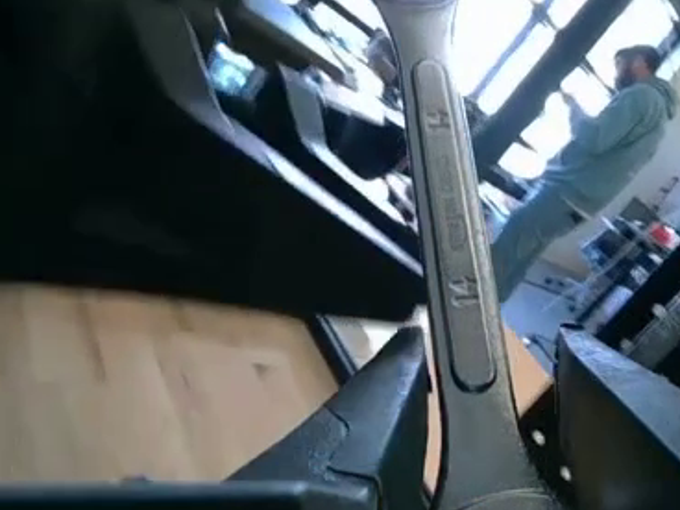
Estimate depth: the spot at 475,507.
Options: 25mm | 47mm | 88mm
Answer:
88mm
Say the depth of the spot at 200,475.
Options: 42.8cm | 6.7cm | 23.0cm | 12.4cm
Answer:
42.8cm
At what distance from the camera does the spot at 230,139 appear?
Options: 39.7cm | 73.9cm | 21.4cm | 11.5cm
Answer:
11.5cm
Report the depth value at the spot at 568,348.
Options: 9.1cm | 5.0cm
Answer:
9.1cm
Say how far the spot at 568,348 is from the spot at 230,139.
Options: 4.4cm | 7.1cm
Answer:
7.1cm
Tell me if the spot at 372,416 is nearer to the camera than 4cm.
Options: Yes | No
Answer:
No
